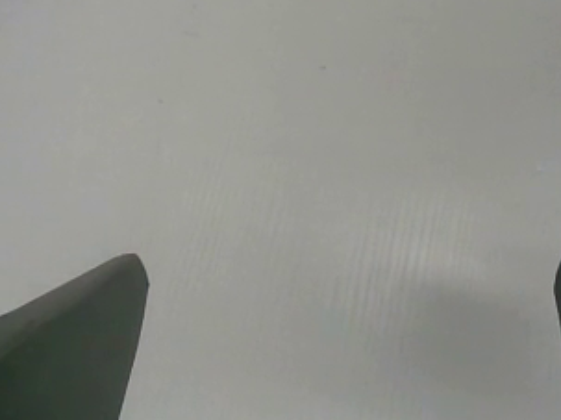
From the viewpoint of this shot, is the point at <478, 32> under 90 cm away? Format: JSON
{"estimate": true}
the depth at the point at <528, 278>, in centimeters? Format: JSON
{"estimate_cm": 36.0}
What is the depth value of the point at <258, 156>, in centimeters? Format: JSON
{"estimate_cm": 41.1}
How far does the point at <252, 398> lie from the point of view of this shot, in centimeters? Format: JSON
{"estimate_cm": 39.7}
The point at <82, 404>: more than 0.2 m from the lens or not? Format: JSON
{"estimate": false}
